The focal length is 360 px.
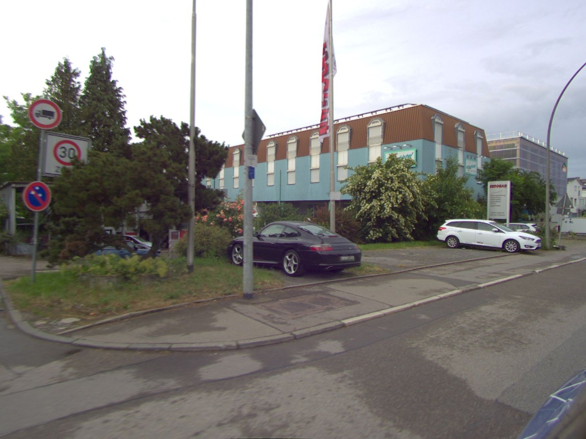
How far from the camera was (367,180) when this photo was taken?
21630mm

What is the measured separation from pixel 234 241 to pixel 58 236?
448 cm

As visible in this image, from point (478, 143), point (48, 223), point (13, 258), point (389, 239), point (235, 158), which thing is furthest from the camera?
point (235, 158)

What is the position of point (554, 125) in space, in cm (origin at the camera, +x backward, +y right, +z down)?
(-1989, 1361, -473)

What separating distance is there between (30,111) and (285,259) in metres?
6.24

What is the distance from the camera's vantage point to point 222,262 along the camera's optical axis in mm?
9413

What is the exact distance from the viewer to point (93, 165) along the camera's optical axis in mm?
6897

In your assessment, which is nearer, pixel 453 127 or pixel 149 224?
pixel 149 224

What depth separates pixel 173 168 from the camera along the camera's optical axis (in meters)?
7.15

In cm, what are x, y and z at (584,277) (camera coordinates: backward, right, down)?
(-1038, 786, 151)

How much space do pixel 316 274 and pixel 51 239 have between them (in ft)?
20.4

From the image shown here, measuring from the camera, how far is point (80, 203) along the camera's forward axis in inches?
261

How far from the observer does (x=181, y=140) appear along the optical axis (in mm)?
8060

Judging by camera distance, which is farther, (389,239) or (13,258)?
(389,239)

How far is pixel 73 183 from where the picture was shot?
6.70 m

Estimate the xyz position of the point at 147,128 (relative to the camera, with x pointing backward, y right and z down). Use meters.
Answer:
(-8.90, -3.67, -2.21)

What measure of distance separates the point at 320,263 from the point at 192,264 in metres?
3.33

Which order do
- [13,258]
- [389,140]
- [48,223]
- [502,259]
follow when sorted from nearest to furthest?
[48,223] → [13,258] → [502,259] → [389,140]

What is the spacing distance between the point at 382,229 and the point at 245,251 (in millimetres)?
12783

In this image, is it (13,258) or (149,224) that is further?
(13,258)

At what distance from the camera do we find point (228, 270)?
322 inches

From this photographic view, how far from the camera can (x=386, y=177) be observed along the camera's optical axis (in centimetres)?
2087

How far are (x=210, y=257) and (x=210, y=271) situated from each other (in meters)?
2.78
